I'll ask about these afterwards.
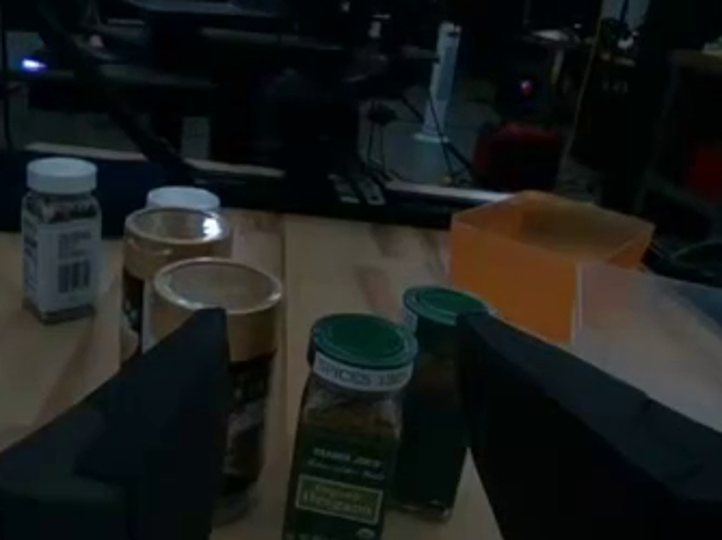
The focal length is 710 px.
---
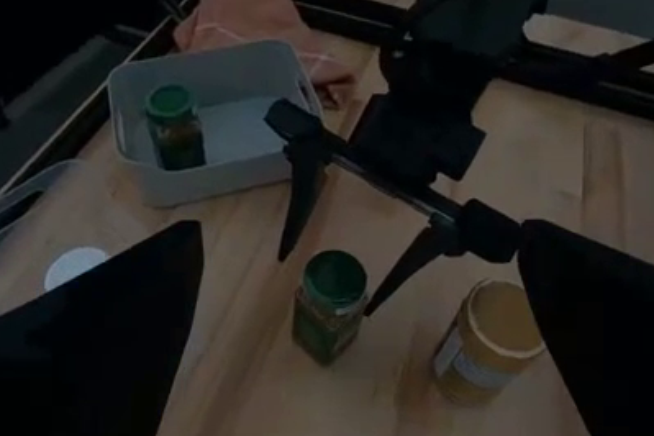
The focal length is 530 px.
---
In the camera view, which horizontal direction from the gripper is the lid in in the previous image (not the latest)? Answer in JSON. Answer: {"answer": "left"}
